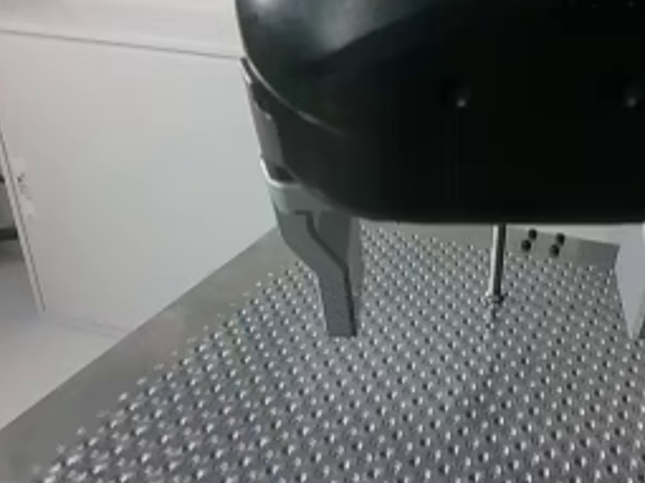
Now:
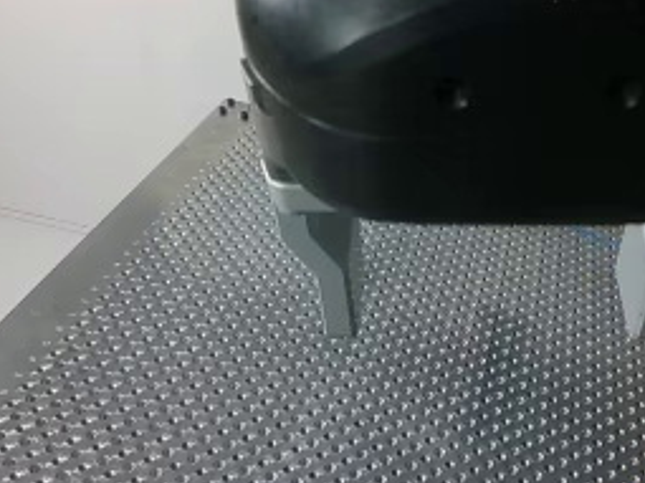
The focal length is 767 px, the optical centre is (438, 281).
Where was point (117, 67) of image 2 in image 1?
[239, 181]
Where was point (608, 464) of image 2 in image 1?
out of view
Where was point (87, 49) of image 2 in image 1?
[210, 164]
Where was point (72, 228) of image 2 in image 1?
hidden
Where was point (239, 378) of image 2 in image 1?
out of view
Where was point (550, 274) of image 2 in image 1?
out of view
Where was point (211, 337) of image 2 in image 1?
out of view
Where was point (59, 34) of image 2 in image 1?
[183, 150]
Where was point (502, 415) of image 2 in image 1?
out of view
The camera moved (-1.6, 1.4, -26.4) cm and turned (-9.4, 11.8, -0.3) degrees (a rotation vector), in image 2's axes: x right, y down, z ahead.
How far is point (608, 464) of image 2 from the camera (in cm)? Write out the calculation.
Same point in image 1: out of view, so can't triangulate
Depth by eye ~ 64.5 cm
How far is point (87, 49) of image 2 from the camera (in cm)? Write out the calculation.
Same point in image 1: (210, 164)
Lens distortion: small
Without the rotation = (210, 164) rotated by (9.4, -11.8, 0.3) degrees = (10, 11)
Parallax in x = 10 - 87 = -77 px
Pixels from centre = 10 - 438 = -428 px
Depth = (focal length * move right - pixels from centre * move ahead) / parallax = (767 * (-1.6) - (-428) * (-26.4)) / (-77) = (-1227.2 - 11299.2) / (-77) = -12526.4 / (-77) = 162.7 cm
